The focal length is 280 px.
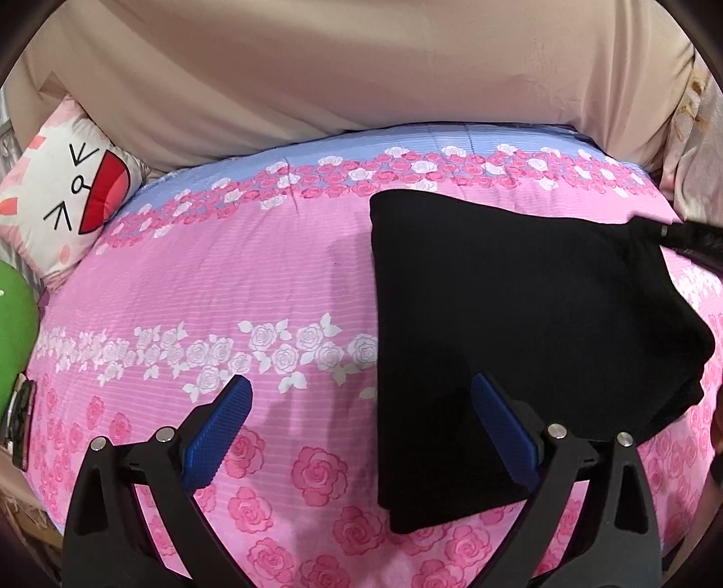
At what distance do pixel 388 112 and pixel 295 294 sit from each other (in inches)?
13.71

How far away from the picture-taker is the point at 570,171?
0.330 meters

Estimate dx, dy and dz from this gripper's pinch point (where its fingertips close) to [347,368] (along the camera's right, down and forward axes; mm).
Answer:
(-8, 16, 55)

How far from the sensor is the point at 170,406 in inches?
6.84

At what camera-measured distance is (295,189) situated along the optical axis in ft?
1.134

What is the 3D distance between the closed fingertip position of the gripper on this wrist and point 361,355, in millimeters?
62

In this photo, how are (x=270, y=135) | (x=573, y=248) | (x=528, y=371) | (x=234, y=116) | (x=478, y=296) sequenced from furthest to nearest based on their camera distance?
(x=270, y=135)
(x=234, y=116)
(x=573, y=248)
(x=478, y=296)
(x=528, y=371)

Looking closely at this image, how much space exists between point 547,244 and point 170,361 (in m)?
0.331

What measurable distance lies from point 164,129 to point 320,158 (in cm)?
32.9

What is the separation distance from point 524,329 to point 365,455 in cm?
12.2

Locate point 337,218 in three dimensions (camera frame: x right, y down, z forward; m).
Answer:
(-0.024, -0.082, 0.293)

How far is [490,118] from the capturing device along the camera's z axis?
0.384 m

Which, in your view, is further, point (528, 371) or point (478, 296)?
point (478, 296)

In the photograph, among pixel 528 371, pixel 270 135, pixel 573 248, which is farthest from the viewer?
pixel 270 135

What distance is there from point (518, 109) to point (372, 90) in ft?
0.862

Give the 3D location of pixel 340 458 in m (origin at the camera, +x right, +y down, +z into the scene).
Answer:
(-0.012, 0.099, 0.147)

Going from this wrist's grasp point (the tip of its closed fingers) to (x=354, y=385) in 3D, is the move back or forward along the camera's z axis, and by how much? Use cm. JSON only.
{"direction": "forward", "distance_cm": 4.7}

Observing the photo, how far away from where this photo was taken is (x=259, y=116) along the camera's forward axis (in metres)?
0.383

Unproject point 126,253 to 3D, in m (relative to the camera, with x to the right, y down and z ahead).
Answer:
(-0.378, -0.067, 0.328)

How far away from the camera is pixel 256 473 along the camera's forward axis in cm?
14.3

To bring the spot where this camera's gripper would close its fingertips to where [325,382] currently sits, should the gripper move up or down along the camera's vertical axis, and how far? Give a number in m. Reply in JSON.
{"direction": "down", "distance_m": 0.025}

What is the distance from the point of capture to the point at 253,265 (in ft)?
0.862

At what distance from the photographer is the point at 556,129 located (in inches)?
15.38

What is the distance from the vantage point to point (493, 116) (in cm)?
37.5

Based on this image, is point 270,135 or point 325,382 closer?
point 325,382

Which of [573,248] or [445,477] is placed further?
[573,248]

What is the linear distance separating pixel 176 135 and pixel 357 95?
352 mm
